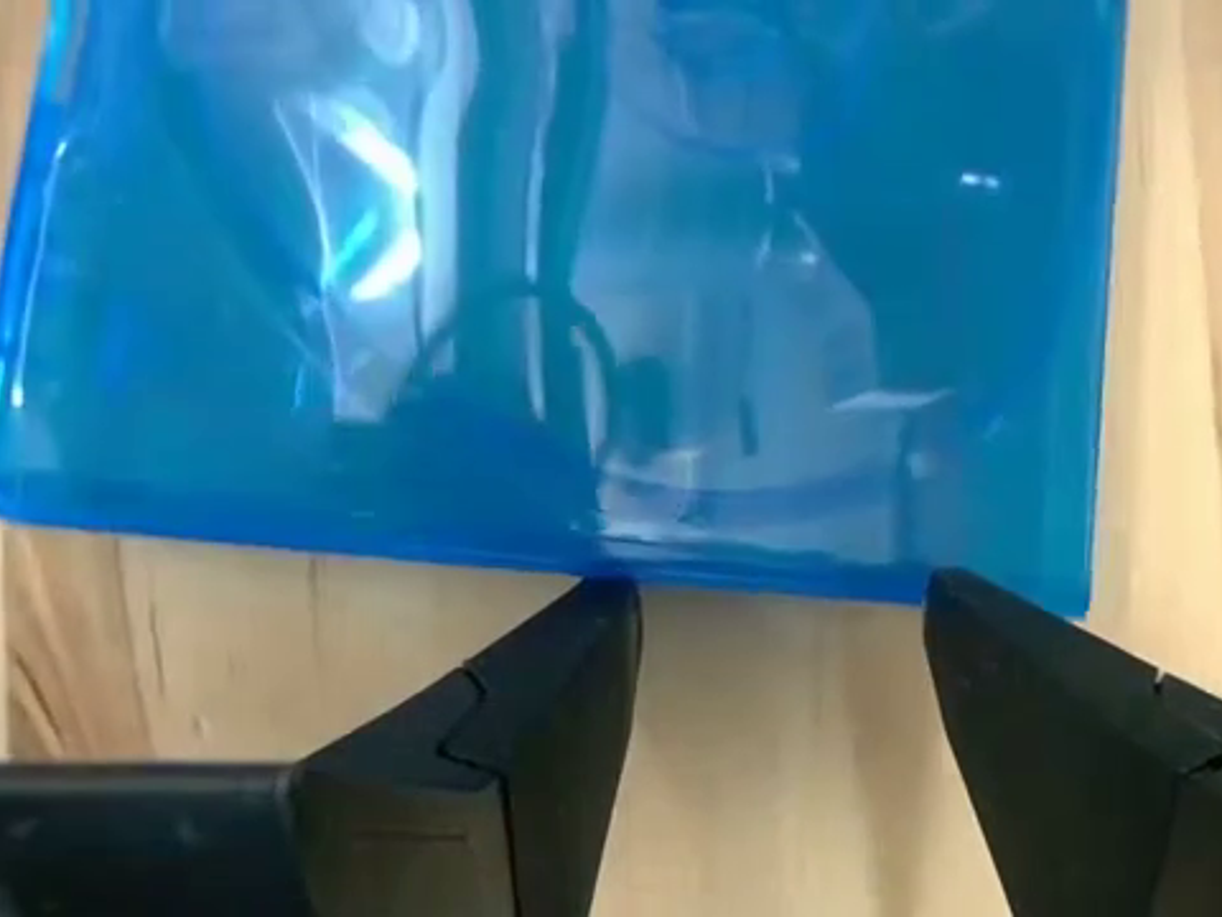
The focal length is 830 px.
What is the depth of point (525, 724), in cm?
6.4
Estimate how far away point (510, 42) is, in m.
0.098
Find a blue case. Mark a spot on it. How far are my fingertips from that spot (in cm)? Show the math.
Where the fingertips would meet: at (801, 611), depth ≈ 11.0 cm
Blue case: at (540, 284), depth ≈ 9.7 cm
Forward = object depth - fingertip depth = 9.7 - 11.0 = -1.3 cm
Right of the fingertips ≈ -3.2 cm
Down from the fingertips ≈ -4.1 cm
Distance = sqrt(forward^2 + right^2 + down^2) = sqrt((-1.3)^2 + (-3.2)^2 + (-4.1)^2) = 5.4 cm
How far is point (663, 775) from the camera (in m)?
0.104
